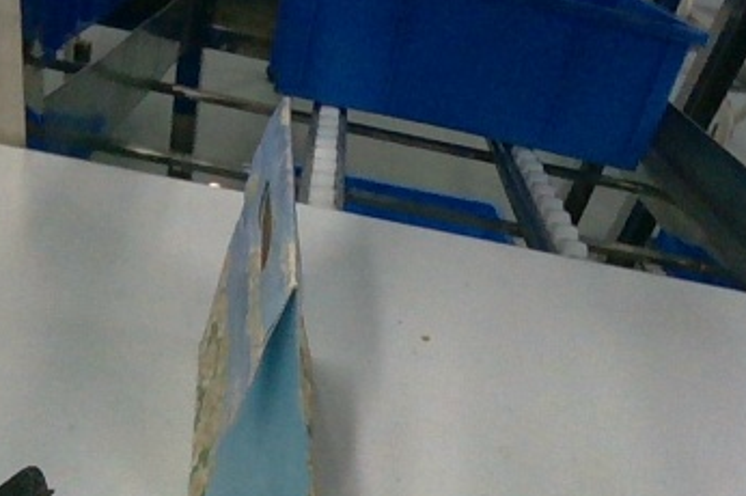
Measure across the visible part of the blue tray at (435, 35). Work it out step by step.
Physical size ≈ 43.4 cm
Edges: (281, 0), (669, 90)
Size in pixels = √((669 − 281)² + (90 − 0)²) = 398 px
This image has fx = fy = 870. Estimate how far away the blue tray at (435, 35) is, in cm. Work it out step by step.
Depth = focal length × physical size ÷ size in pixels = 870 × 43.4 ÷ 398 = 94.9 cm
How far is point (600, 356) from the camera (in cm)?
53.2
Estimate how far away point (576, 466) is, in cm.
45.9
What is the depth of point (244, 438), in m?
0.337
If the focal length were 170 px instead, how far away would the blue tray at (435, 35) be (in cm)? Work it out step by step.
Depth = focal length × physical size ÷ size in pixels = 170 × 43.4 ÷ 398 = 18.5 cm
